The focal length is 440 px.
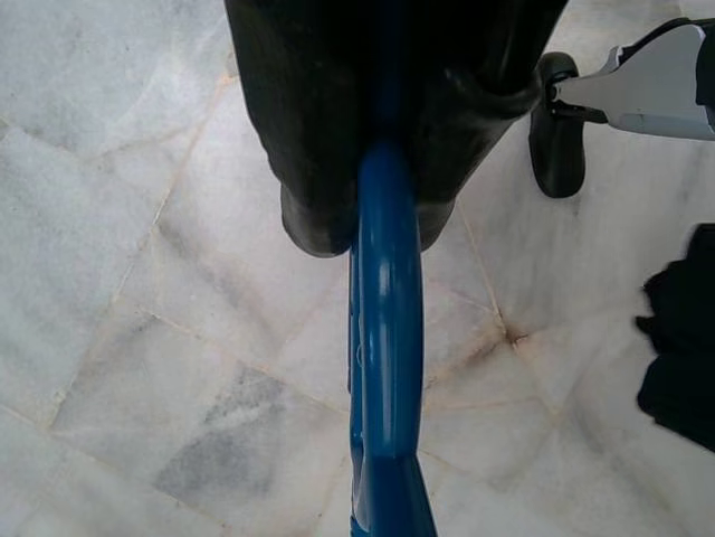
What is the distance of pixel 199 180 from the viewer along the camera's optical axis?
2.019ft

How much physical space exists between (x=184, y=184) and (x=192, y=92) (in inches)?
4.85

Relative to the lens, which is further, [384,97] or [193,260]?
[193,260]

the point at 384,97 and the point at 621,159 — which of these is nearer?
the point at 384,97

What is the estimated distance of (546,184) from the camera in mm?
601

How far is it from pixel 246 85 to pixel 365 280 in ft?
0.108

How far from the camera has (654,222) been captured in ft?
2.055

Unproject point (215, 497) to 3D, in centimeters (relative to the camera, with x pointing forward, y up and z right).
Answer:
(66.3, -33.6, -21.4)

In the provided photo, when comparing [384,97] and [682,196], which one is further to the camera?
[682,196]

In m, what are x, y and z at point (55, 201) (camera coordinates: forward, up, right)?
(0.620, 0.099, -0.423)

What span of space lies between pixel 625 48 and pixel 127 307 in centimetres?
67.2

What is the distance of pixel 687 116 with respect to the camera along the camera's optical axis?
337 millimetres

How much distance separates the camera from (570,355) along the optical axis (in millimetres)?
643

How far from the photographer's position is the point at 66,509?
0.663 metres

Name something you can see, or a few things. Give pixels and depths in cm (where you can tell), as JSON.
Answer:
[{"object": "blue hanger", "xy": [384, 368]}, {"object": "marble floor", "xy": [134, 335], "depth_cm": 64.1}]

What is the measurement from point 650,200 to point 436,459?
1.575ft

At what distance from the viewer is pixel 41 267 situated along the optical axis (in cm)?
63.1

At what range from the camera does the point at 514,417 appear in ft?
2.137
